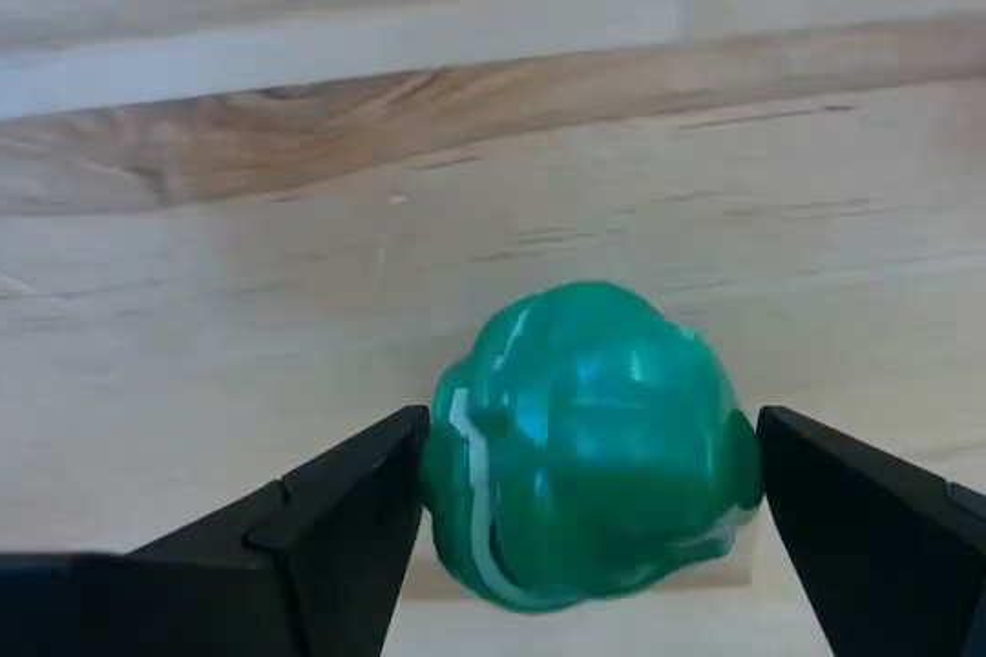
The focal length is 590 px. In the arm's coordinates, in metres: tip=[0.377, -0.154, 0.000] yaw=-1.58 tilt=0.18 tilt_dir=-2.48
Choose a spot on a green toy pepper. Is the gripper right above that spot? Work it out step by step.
Green toy pepper: at (594, 486)
Spot straight below the gripper: (607, 437)
Error right in the image ≈ -0.007 m
Error up in the image ≈ 0.011 m (as if seen from straight overhead; perspective puts the point's pixel below the landing spot)
Image right, in the arm's axes = (cos(yaw), sin(yaw)) = (cos(-1.58), sin(-1.58)) = (-0.009, -1.000)
Image up, in the arm's axes = (-sin(yaw), cos(yaw)) = (1.000, -0.009)
Move = error right * image right + error up * image up = -0.007 * (-0.009, -1.000) + 0.011 * (1.000, -0.009) = (0.011, 0.007) m
Goal = tip + move = (0.377, -0.154) + (0.011, 0.007) = (0.388, -0.147) m
Length of the move = sqrt(0.011^2 + 0.007^2) = 0.013 m
Lined up (within 0.02 m)? 0.013 < 0.02, so yes
